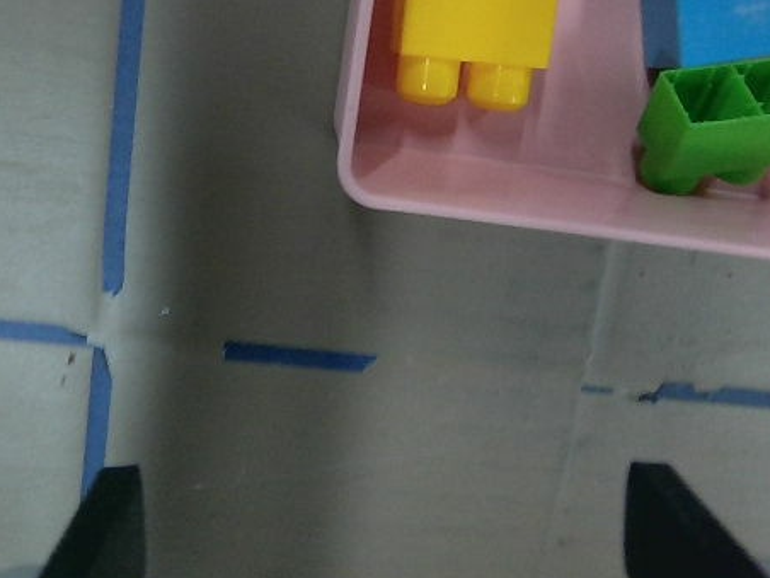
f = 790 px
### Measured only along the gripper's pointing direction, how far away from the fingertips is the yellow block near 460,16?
Still 18.0 cm.

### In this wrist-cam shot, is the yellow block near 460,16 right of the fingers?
Yes.

